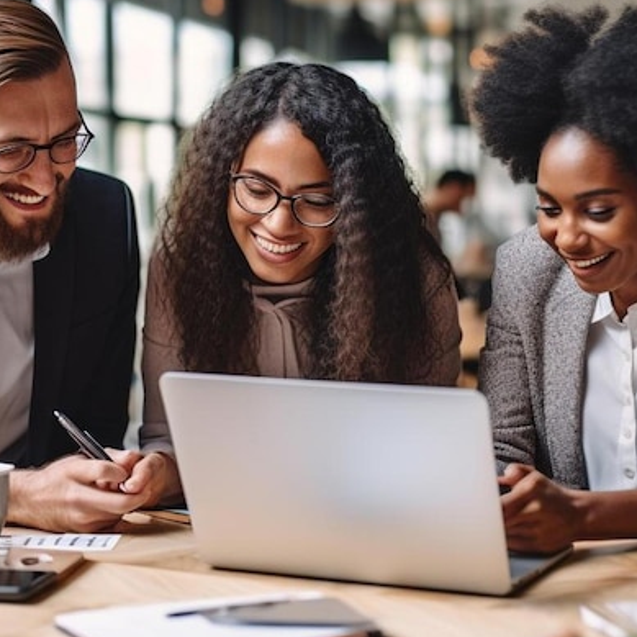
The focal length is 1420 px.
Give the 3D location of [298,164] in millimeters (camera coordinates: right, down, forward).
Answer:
(-31, -239, 2199)

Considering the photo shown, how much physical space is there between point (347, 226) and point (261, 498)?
2.31 feet

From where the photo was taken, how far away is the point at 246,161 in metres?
2.21

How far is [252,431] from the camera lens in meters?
1.55

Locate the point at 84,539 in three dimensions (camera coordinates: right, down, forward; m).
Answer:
(-0.29, 0.28, 1.78)

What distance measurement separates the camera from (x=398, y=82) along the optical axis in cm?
1376

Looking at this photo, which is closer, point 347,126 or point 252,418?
point 252,418

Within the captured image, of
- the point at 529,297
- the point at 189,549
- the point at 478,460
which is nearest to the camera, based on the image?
the point at 478,460

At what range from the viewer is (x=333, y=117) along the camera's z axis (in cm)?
223

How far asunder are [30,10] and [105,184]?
352 mm

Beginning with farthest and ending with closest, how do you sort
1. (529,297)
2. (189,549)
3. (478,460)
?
(529,297), (189,549), (478,460)

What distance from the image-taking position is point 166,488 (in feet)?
6.27

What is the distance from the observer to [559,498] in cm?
170

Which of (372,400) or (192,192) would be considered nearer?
(372,400)

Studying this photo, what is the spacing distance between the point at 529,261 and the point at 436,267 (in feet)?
0.56

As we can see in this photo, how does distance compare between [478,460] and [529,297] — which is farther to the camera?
[529,297]

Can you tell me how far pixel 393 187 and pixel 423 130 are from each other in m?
11.6

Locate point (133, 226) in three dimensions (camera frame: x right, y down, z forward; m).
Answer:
(-0.31, -0.16, 2.39)

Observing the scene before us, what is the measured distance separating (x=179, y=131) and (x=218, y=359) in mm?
5101

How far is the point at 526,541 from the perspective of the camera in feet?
5.52

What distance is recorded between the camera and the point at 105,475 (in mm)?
1805

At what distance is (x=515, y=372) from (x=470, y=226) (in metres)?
10.0

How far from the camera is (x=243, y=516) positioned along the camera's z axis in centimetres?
161
